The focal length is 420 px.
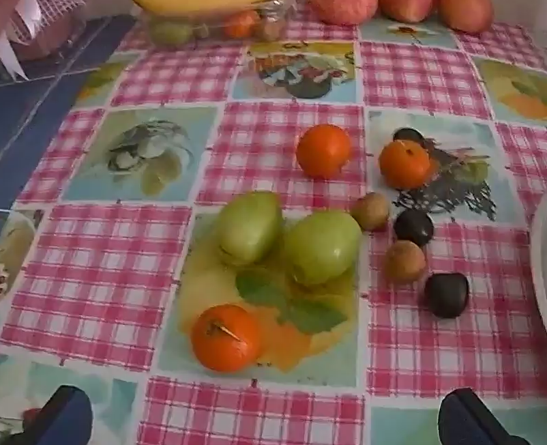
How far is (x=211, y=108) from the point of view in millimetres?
371

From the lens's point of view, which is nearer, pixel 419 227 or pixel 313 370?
pixel 313 370

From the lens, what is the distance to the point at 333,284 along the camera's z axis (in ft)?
0.835

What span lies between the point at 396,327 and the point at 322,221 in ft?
0.250

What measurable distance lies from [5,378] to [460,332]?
0.294 m

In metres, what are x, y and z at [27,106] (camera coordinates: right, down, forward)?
(-0.288, -0.144, 0.421)

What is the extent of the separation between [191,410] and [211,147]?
0.688 ft

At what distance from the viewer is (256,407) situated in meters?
0.209

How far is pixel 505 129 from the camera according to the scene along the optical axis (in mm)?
338

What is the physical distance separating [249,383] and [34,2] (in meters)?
0.455

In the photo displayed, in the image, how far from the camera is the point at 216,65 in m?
0.413

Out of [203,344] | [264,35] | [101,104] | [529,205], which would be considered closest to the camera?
[203,344]

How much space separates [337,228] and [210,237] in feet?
0.298

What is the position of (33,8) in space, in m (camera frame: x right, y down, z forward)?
(-0.265, -0.249, 0.370)

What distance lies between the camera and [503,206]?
284 millimetres

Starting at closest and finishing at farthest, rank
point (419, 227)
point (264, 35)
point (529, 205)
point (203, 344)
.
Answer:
1. point (203, 344)
2. point (419, 227)
3. point (529, 205)
4. point (264, 35)

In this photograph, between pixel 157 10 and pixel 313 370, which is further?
pixel 157 10

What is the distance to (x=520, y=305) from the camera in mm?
235

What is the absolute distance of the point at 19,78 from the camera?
16.38 inches

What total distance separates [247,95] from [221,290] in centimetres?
20.1

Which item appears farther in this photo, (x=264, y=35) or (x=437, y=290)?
(x=264, y=35)

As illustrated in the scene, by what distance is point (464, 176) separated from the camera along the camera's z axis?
11.97 inches

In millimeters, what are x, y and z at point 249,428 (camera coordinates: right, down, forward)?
(-12, 108, 201)
